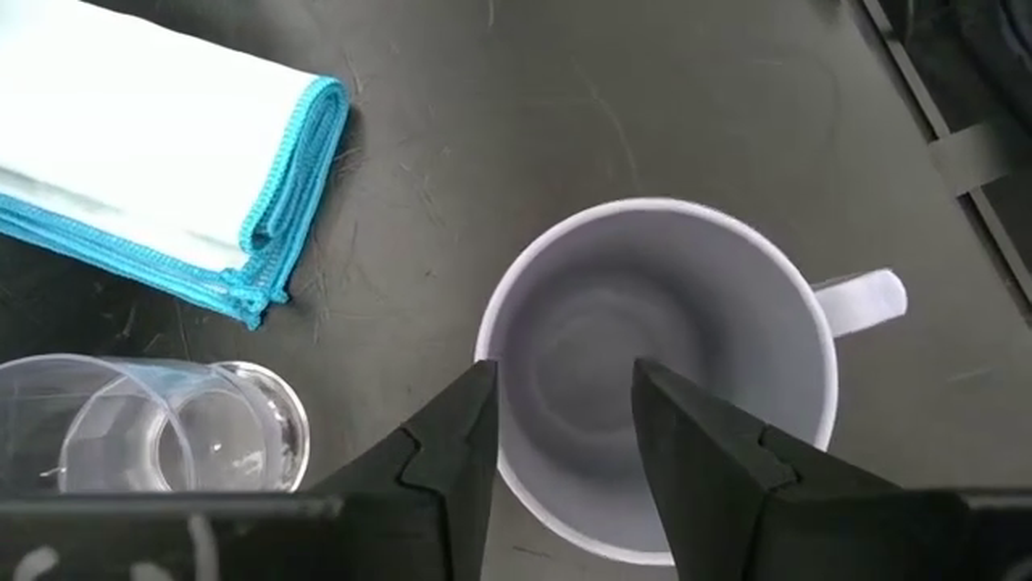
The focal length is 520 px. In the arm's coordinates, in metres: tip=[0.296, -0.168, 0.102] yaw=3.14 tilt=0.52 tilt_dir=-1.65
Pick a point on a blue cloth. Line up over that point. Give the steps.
Blue cloth: at (234, 291)
Spot straight below the gripper: (537, 386)
Error right in the image ≈ -0.113 m
Error up in the image ≈ 0.035 m
Image right, in the arm's axes = (cos(yaw), sin(yaw)) = (cos(3.14), sin(3.14)) = (-1.000, 0.002)
Image up, in the arm's axes = (-sin(yaw), cos(yaw)) = (-0.002, -1.000)
Move = error right × image right + error up × image up = -0.113 × (-1.000, 0.002) + 0.035 × (-0.002, -1.000) = (0.113, -0.035) m
Goal = tip + move = (0.296, -0.168) + (0.113, -0.035) = (0.409, -0.203) m
Distance to move = √(0.113² + (-0.035)²) = 0.118 m
Lined up before the move (within 0.02 m)? 0.118 ≥ 0.02, so no
